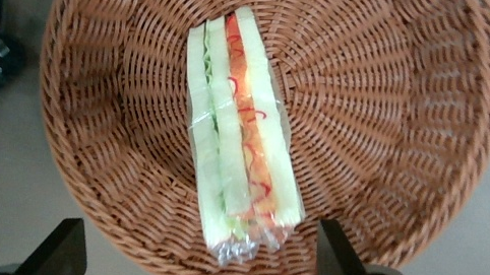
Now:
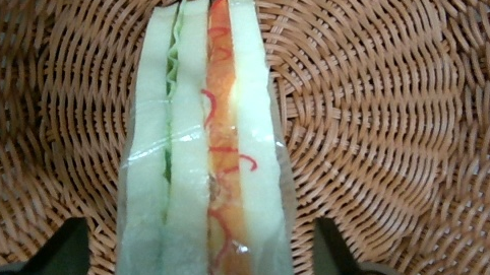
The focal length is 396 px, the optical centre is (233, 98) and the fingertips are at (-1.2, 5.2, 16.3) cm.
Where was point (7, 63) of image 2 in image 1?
[100, 80]
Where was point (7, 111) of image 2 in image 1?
[105, 111]
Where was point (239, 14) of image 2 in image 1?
[244, 25]
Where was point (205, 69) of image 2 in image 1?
[228, 64]
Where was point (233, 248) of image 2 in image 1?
[257, 159]
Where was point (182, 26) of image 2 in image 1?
[210, 39]
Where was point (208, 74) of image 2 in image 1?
[231, 67]
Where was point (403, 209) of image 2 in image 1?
[382, 140]
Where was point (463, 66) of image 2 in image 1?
[409, 32]
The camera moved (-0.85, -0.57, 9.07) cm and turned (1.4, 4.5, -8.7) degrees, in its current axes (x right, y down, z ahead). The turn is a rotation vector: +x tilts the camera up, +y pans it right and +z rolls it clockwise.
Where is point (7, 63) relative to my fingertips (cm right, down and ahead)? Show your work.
Same point in image 1: (100, 80)
Lens distortion: small
With the camera's turn undone = (100, 80) rotated by (-1.4, -4.5, 8.7) degrees = (68, 66)
Parallax in x = 68 - 7 = 61 px
Pixels from centre = 68 - 233 = -165 px
Depth = (focal length * move right - pixels from centre * move ahead) / parallax = (396 * (-0.85) - (-165) * 9.07) / 61 = (-336.6 - (-1496.55)) / 61 = 1159.95 / 61 = 19.0 cm
Right of the camera = (x - centre x) * depth / focal length = (7 - 233) * 19.0 / 396 = -10.8 cm
Down from the camera = (y - centre y) * depth / focal length = (63 - 98) * 19.0 / 396 = -1.7 cm
Offset = (right, down, depth) - fingertips = (-10.8, -1.7, 19.0) - (-1.2, 5.2, 16.3) = (-9.6, -6.9, 2.7) cm
Between the fingers? no
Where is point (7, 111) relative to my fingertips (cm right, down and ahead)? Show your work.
Same point in image 1: (105, 111)
Lens distortion: small
With the camera's turn undone = (105, 111) rotated by (-1.4, -4.5, 8.7) degrees = (68, 99)
Parallax in x = 68 - 7 = 61 px
Pixels from centre = 68 - 233 = -165 px
Depth = (focal length * move right - pixels from centre * move ahead) / parallax = (396 * (-0.85) - (-165) * 9.07) / 61 = (-336.6 - (-1496.55)) / 61 = 1159.95 / 61 = 19.0 cm
Right of the camera = (x - centre x) * depth / focal length = (7 - 233) * 19.0 / 396 = -10.8 cm
Down from the camera = (y - centre y) * depth / focal length = (111 - 98) * 19.0 / 396 = 0.6 cm
Offset = (right, down, depth) - fingertips = (-10.8, 0.6, 19.0) - (-1.2, 5.2, 16.3) = (-9.6, -4.6, 2.7) cm
Between the fingers? no
